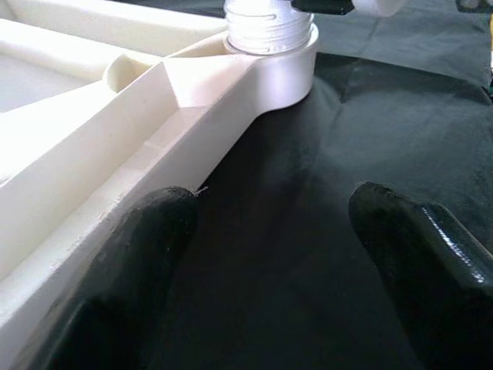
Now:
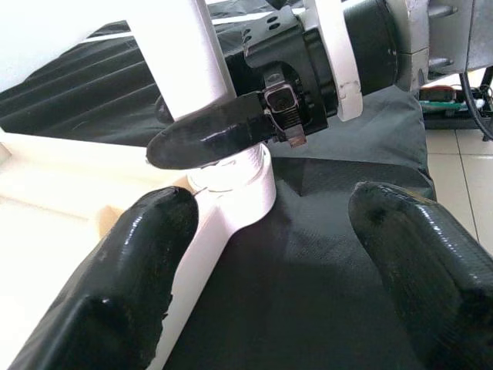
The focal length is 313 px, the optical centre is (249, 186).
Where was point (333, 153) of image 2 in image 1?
[387, 58]
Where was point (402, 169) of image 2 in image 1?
[463, 84]
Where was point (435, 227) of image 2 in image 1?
on the gripper
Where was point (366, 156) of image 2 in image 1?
[424, 66]
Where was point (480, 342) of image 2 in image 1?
on the gripper
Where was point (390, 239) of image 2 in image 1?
on the gripper
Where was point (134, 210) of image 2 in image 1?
on the gripper
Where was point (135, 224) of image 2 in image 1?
on the gripper
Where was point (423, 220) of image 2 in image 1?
on the gripper
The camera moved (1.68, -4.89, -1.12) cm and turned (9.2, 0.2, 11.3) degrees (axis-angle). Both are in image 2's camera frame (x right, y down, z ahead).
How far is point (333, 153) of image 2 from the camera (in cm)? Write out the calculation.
In image 1: (387, 58)
Lens distortion: small
Corrected for the turn = (387, 58) rotated by (-9.2, -0.2, -11.3) degrees = (357, 91)
Disparity in y = 91 - 153 = -62 px
Pixels from centre = 91 - 186 = -95 px
Depth = (focal length · move down - pixels from centre · move ahead) / disparity = (313 · (-4.89) - (-95) · (-1.12)) / (-62) = (-1530.57 - 106.4) / (-62) = -1636.97 / (-62) = 26.4 cm
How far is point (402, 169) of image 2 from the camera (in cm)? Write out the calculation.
In image 1: (463, 84)
Lens distortion: small
Corrected for the turn = (463, 84) rotated by (-9.2, -0.2, -11.3) degrees = (433, 100)
Disparity in y = 100 - 169 = -69 px
Pixels from centre = 100 - 186 = -86 px
Depth = (focal length · move down - pixels from centre · move ahead) / disparity = (313 · (-4.89) - (-86) · (-1.12)) / (-69) = (-1530.57 - 96.32) / (-69) = -1626.89 / (-69) = 23.6 cm
